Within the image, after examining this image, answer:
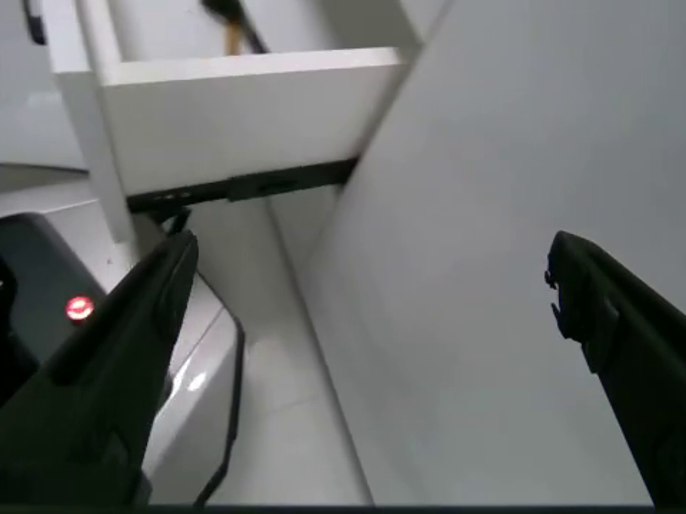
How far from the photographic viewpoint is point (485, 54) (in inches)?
10.31

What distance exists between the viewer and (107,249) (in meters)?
0.45

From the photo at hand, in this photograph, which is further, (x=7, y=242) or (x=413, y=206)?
(x=7, y=242)

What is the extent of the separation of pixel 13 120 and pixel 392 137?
2.401 feet

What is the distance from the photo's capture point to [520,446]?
31.0cm

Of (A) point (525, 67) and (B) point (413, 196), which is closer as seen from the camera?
(A) point (525, 67)

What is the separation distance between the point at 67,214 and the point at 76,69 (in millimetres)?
237

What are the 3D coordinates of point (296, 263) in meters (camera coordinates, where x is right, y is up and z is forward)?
(-0.070, -0.010, 0.688)

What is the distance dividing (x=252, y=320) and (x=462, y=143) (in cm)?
53.2

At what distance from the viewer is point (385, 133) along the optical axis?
377mm

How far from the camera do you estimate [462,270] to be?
323 mm

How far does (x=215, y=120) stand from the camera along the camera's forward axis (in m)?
0.35

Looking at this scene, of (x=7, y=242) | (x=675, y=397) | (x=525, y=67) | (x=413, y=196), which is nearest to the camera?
(x=675, y=397)

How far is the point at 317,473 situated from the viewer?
2.260ft

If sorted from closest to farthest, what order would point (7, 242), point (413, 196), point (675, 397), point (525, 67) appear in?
point (675, 397)
point (525, 67)
point (413, 196)
point (7, 242)

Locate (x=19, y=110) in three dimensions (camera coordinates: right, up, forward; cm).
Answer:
(-55.1, 25.0, 78.1)

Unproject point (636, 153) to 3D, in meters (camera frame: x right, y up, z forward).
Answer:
(0.126, 0.044, 0.196)

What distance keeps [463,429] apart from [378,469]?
0.24 meters

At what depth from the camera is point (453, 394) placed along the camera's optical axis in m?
0.37

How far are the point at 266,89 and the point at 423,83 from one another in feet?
0.37

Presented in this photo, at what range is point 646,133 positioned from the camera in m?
0.19

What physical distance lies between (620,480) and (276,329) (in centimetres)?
56.5

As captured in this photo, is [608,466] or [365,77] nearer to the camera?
[608,466]
